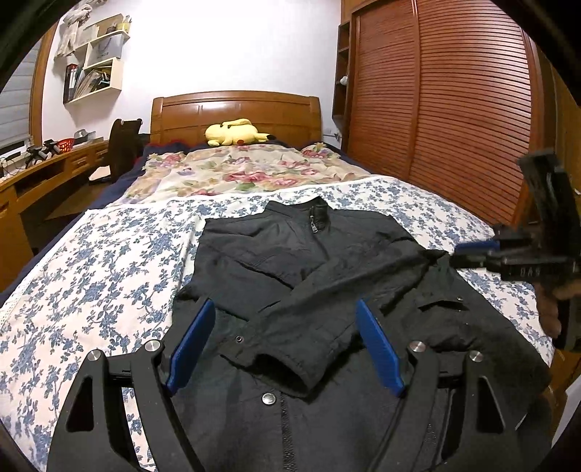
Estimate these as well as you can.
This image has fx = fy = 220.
**Which one is closer up, the chair at pixel column 121, row 148 or the yellow plush toy at pixel column 234, row 133?**
The chair

**Say how far the wooden headboard at pixel column 236, row 109 is from the blue-flowered sheet at pixel column 105, row 269. Measure in inches.**
62.9 inches

**Which is closer to the camera if you compare the blue-flowered sheet at pixel column 105, row 269 and the surface at column 390, row 403?**
The surface at column 390, row 403

